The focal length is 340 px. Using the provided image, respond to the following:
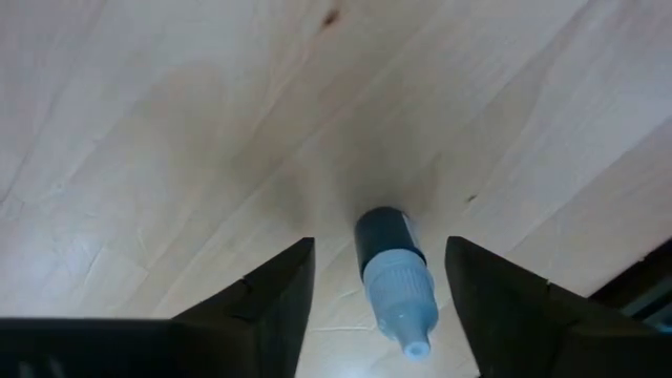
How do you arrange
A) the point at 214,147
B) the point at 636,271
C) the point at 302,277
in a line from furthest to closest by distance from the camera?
the point at 636,271, the point at 214,147, the point at 302,277

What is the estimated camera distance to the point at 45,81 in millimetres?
94

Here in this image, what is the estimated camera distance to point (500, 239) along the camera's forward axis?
133mm

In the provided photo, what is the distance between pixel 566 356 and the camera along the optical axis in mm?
48

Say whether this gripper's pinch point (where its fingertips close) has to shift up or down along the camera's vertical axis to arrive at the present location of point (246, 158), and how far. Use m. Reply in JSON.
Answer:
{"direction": "up", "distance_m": 0.030}

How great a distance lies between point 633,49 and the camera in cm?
10.6

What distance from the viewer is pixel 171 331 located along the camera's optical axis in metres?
0.034

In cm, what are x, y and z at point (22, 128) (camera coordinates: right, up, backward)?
(-9.2, 1.9, -9.8)

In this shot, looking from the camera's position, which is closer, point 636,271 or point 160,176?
point 160,176

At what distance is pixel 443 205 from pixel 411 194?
0.044 ft

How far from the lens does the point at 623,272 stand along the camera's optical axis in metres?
0.146

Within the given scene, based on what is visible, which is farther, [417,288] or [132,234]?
[132,234]

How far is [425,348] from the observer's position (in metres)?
0.081

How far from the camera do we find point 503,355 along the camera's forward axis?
63 millimetres

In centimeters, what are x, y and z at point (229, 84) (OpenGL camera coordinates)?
(-3.2, 3.1, -9.9)

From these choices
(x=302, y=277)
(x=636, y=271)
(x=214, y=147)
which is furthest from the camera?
(x=636, y=271)

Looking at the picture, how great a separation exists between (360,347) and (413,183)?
3.15 inches

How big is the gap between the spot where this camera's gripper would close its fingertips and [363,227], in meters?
0.009

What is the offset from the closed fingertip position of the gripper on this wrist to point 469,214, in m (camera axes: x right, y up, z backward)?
(0.039, 0.011, -0.017)

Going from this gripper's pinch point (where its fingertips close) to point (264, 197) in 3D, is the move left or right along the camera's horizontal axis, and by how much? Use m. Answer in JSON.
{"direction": "left", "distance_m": 0.035}

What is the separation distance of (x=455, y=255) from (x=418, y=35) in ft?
0.209

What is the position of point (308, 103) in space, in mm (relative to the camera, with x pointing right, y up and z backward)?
(-9, 27, -103)

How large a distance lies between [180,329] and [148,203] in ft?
0.300

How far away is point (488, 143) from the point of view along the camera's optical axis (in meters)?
0.115

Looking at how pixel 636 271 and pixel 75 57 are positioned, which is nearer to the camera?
pixel 75 57

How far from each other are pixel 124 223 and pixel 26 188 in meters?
0.029

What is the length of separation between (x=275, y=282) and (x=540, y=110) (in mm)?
101
